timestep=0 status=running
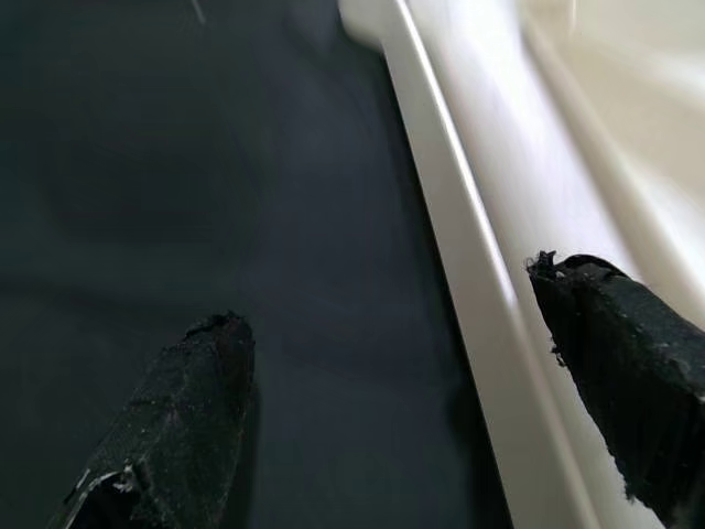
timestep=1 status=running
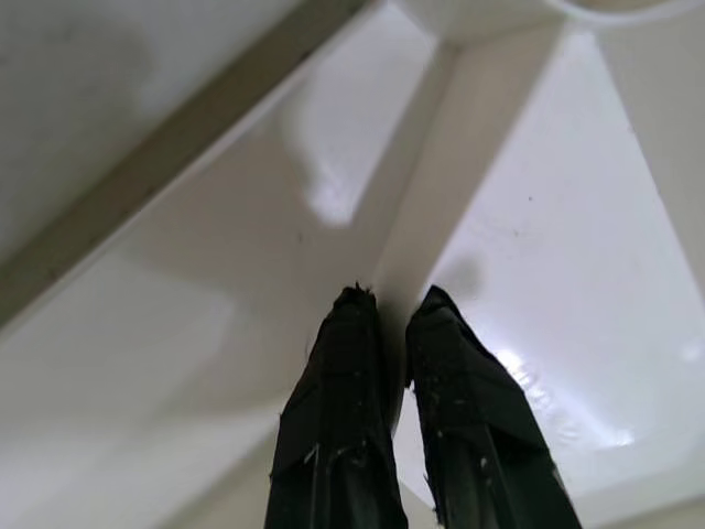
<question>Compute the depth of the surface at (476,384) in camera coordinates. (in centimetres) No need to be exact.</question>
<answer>7 centimeters</answer>
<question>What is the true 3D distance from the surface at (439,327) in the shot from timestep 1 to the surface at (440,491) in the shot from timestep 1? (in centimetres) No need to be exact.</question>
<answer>3 centimeters</answer>
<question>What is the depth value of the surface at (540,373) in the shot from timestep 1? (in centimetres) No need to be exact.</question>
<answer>15 centimeters</answer>
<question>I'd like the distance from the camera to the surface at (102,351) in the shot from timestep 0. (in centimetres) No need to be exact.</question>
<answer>14 centimeters</answer>
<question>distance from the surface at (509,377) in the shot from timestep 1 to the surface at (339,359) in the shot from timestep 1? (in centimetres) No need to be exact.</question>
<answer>3 centimeters</answer>
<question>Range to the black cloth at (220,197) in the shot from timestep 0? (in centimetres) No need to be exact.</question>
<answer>18 centimeters</answer>
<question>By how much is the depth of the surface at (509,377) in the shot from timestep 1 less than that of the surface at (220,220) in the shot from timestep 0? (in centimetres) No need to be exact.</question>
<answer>10 centimeters</answer>
